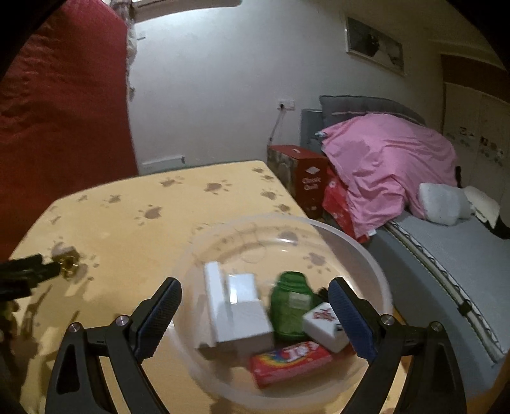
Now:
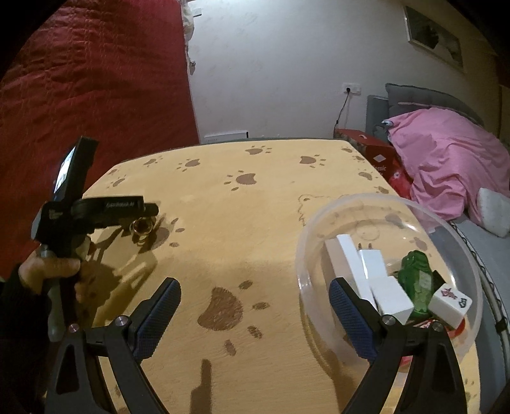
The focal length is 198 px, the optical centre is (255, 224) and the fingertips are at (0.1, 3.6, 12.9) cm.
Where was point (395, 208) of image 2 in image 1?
[292, 225]
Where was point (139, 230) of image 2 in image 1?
[67, 267]
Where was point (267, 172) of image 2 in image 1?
[173, 204]
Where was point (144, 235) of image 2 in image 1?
[71, 271]
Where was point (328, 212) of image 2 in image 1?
[214, 238]
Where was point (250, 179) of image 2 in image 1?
[156, 213]
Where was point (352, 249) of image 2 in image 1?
[216, 276]
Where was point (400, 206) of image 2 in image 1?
[297, 223]
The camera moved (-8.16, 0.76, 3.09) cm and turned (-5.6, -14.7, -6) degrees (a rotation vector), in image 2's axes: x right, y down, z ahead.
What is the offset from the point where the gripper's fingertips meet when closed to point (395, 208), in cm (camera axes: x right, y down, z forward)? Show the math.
Same point in image 1: (292, 225)
Lens distortion: too large to triangulate
Estimated depth ~ 22.3 cm
Right of the camera ~ 19.4 cm
Down from the camera ~ -2.2 cm
From the fingertips = (right, down, depth) - fingertips = (19.4, -2.2, 22.3) - (0.1, 3.6, 12.9) = (19.3, -5.8, 9.4) cm
If I closed now, would that point be between the fingertips? no
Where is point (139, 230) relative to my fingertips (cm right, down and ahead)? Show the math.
Same point in image 1: (67, 267)
Lens distortion: too large to triangulate
Estimated depth ~ 24.4 cm
Right of the camera ~ -16.5 cm
Down from the camera ~ 0.8 cm
From the fingertips = (right, down, depth) - fingertips = (-16.5, 0.8, 24.4) - (0.1, 3.6, 12.9) = (-16.6, -2.8, 11.5) cm
If I closed now, would that point be between the fingertips? no
